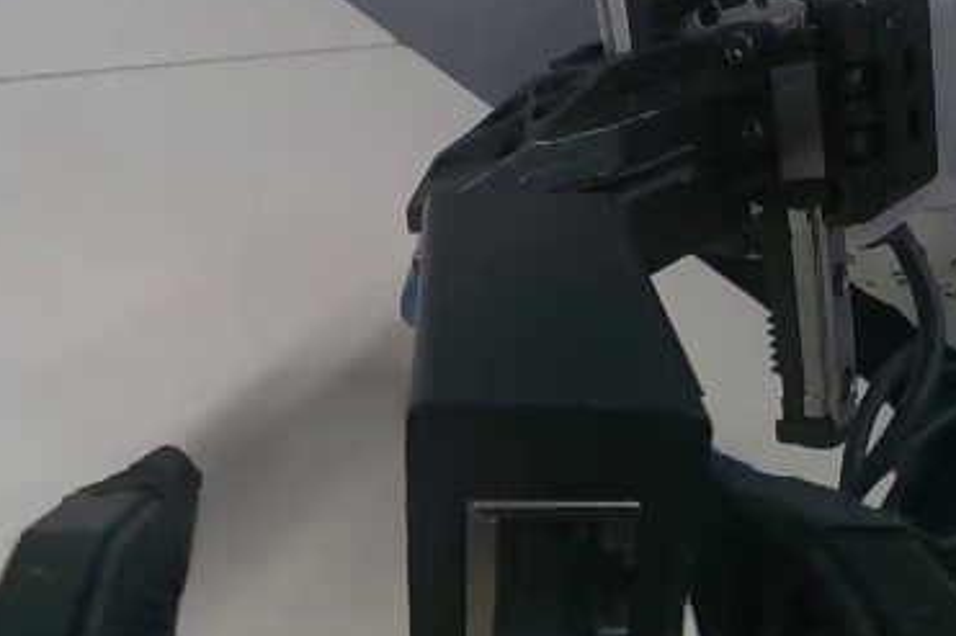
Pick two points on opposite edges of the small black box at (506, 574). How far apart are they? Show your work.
True span ≈ 2.1 cm
Edge pixels: (411, 568), (683, 586)
Span in pixels = √((683 − 411)² + (586 − 568)²) = 273 px
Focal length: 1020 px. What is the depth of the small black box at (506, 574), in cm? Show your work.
Distance = focal length × true span ÷ span in pixels = 1020 × 2.1 ÷ 273 = 7.8 cm
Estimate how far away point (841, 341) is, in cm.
16.5
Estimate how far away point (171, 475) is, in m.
0.101
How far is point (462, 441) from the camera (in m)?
0.077
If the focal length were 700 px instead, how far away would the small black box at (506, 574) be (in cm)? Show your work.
Distance = focal length × true span ÷ span in pixels = 700 × 2.1 ÷ 273 = 5.4 cm
